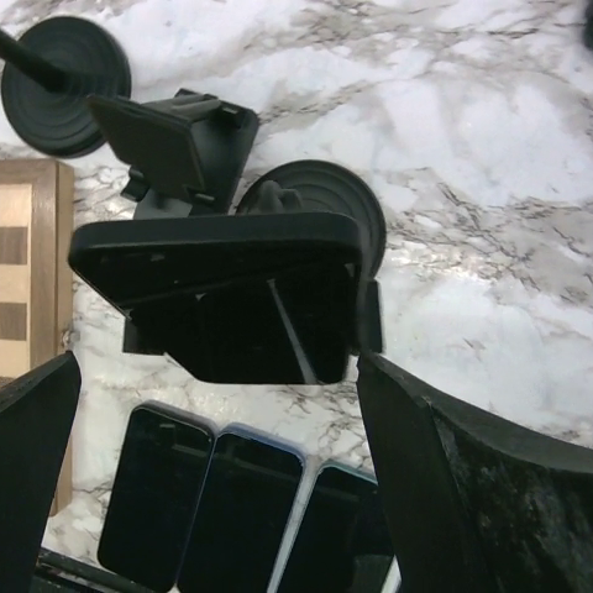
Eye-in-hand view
Query: In the wrist camera image, does the black stand at (x=64, y=61) need to be moved right or left to be at the glossy black phone at (x=341, y=549)?
Result: Right
Query: With the glossy black phone at (x=341, y=549) as the fixed target, is the black stand at (x=64, y=61) moved down or up in the image?
Result: Down
